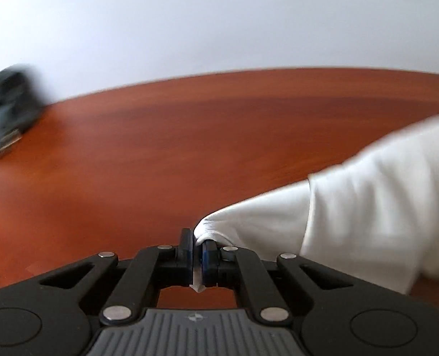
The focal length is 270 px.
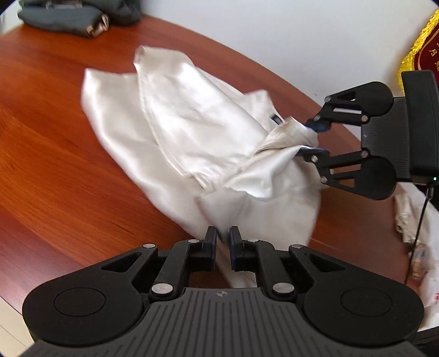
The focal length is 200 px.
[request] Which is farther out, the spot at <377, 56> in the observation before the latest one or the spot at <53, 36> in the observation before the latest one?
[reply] The spot at <53, 36> in the observation before the latest one
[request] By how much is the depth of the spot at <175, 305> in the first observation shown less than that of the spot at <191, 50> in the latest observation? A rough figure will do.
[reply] 21 centimetres
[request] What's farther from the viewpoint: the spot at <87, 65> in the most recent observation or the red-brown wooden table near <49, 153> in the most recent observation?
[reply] The spot at <87, 65> in the most recent observation
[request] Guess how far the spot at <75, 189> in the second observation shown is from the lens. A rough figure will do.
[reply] About 18 centimetres
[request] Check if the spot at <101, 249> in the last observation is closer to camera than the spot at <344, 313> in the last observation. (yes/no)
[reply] No
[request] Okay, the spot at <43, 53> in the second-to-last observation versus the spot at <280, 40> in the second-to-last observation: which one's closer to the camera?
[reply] The spot at <280, 40> in the second-to-last observation
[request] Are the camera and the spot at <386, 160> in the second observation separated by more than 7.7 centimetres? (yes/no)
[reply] Yes
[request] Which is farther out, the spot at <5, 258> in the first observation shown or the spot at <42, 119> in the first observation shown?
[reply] The spot at <42, 119> in the first observation shown
